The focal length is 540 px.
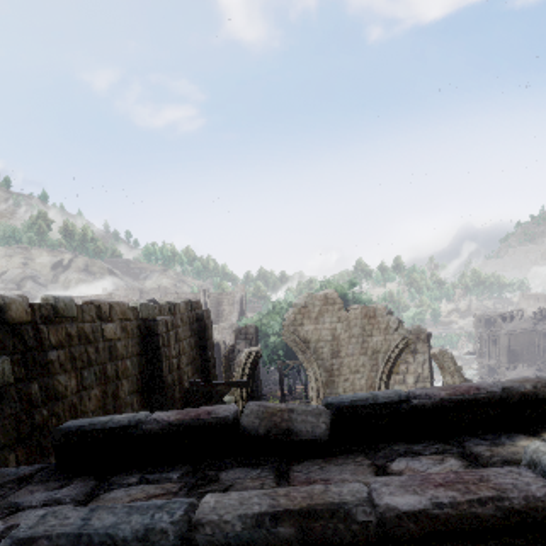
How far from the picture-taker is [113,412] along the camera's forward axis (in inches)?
441

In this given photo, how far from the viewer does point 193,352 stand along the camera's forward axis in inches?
716

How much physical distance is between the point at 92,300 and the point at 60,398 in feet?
7.98

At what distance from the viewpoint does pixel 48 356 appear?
352 inches

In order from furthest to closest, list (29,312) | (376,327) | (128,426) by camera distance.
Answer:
(376,327) > (29,312) > (128,426)

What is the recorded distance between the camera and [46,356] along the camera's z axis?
890 centimetres

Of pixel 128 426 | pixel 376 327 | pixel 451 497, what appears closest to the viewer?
pixel 451 497

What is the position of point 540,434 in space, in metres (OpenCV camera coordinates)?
(1.58, 0.93, 2.98)

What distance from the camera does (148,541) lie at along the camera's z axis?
1493mm

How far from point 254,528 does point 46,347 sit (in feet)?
27.1

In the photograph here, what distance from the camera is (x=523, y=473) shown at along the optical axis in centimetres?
163

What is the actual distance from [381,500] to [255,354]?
22122 mm

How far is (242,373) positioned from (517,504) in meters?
22.3

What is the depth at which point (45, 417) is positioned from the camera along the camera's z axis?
8.54m

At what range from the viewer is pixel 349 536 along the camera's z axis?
1.47 meters

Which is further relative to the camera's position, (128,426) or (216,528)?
(128,426)

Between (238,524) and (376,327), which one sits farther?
(376,327)

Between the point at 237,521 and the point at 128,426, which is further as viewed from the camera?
the point at 128,426

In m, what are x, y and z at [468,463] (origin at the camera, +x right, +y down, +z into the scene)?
(1.00, 0.96, 2.59)

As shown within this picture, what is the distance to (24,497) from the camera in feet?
9.27

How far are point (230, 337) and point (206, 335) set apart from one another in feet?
155

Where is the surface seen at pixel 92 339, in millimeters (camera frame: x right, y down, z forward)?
(-3393, 1276, 10623)

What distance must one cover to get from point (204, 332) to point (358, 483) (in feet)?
58.2
